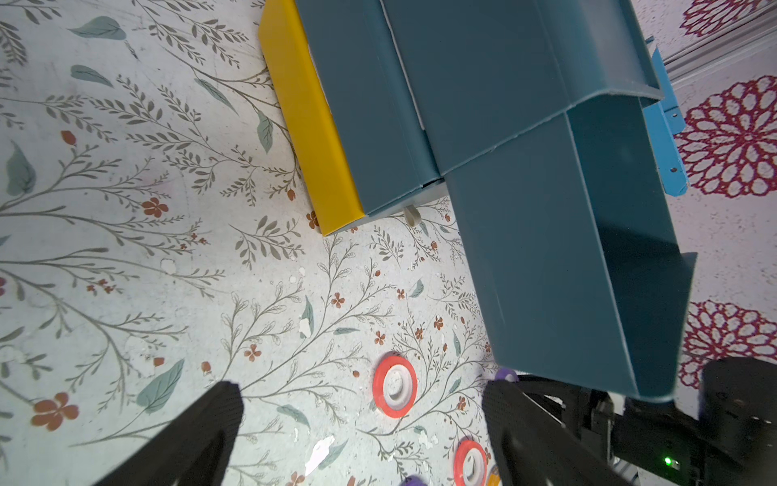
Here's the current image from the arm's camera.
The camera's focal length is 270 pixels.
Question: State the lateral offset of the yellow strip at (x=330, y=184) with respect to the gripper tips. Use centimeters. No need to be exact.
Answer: left by 3 cm

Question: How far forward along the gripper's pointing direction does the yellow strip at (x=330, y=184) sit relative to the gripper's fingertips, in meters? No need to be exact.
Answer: ~0.16 m

